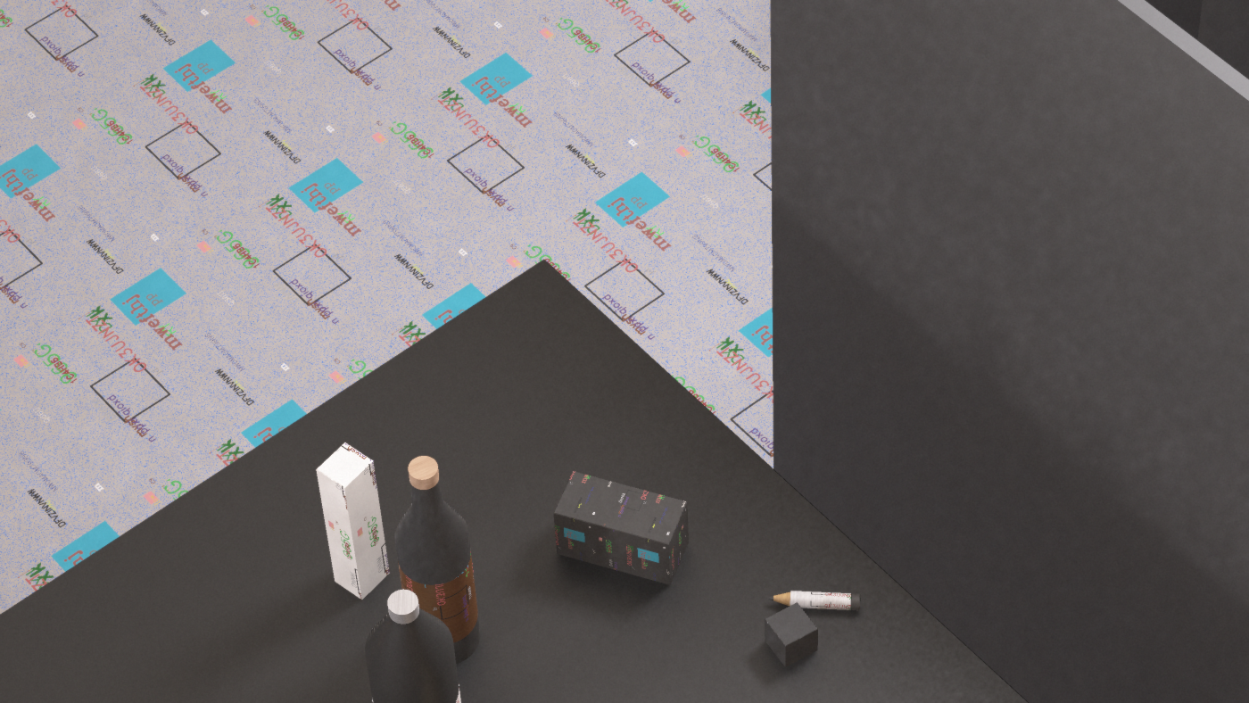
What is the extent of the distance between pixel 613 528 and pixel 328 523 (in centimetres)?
30.2

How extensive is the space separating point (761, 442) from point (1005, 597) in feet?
1.931

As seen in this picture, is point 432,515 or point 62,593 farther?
point 62,593

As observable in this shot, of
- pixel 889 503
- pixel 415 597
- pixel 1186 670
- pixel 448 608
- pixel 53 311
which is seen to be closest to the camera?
pixel 415 597

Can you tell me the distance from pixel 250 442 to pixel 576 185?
0.642 meters

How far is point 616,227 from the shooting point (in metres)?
5.395

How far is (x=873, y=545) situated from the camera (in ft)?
16.060

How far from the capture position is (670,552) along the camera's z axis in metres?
3.974

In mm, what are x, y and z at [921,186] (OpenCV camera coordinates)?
(339, -189, 4264)

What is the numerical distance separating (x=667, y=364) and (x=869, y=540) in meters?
0.484

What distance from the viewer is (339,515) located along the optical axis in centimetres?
391.2

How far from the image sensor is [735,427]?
516.1 centimetres

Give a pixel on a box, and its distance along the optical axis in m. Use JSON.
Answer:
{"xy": [621, 527], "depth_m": 3.972}

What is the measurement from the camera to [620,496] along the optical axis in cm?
399.8

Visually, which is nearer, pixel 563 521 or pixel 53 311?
pixel 563 521

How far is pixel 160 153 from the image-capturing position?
5516 millimetres

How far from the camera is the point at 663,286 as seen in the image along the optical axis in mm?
5323

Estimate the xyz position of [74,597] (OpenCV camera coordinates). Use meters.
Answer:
(-0.594, 0.266, 4.034)
